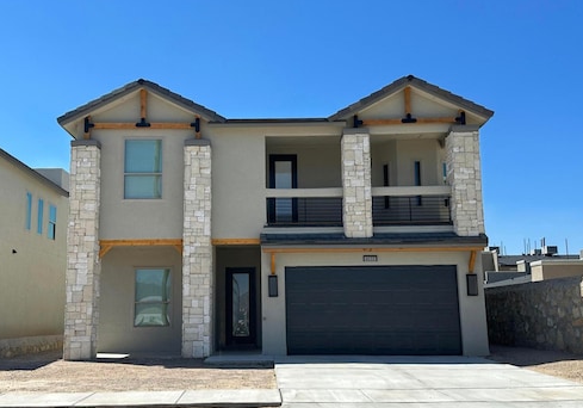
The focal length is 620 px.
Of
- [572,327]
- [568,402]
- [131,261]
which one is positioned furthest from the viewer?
[131,261]

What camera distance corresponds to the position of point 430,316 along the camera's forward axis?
55.4ft

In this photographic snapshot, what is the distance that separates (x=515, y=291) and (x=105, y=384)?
42.9 ft

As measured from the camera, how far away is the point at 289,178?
19896 mm

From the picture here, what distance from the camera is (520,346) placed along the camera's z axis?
18.9 meters

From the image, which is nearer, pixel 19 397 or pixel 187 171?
pixel 19 397

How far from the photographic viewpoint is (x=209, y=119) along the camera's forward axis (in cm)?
1748

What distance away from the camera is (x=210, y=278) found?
1702 cm

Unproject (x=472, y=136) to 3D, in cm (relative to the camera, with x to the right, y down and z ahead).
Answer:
(510, -190, 1743)

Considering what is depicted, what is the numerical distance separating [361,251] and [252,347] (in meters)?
4.84

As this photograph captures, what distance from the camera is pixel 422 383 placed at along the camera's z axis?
472 inches

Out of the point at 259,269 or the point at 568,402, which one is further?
the point at 259,269

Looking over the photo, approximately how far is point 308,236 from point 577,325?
7.22 metres

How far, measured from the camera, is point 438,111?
58.2ft

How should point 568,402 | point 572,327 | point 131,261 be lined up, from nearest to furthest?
point 568,402 < point 572,327 < point 131,261

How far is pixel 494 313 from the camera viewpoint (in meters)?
21.6

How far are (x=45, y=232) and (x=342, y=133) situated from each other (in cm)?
1375

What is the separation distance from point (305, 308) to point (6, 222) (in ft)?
36.2

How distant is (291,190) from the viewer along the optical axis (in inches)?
691

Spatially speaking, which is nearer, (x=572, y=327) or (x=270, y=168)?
(x=572, y=327)

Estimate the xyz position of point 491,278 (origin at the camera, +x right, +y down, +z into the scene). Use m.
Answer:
(11.09, 4.13, 34.26)

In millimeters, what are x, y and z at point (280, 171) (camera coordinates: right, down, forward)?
(-346, -1058, 19926)

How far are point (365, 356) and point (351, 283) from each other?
1.98 meters
